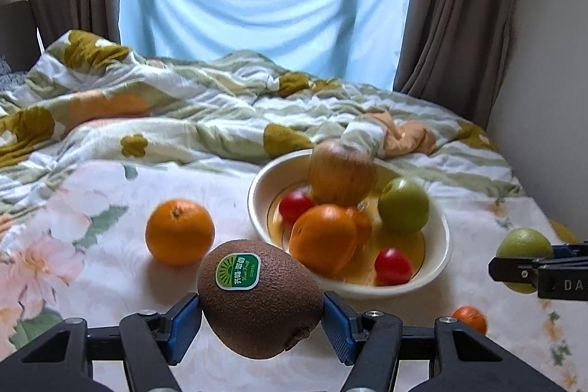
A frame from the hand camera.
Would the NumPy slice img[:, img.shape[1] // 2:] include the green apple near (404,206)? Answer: yes
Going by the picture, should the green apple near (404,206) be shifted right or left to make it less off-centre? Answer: left
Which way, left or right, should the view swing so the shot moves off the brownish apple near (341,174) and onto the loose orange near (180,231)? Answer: left
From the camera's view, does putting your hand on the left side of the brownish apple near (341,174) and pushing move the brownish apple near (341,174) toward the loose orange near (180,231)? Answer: no
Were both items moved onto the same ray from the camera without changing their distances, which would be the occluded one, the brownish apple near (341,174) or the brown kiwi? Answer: the brownish apple
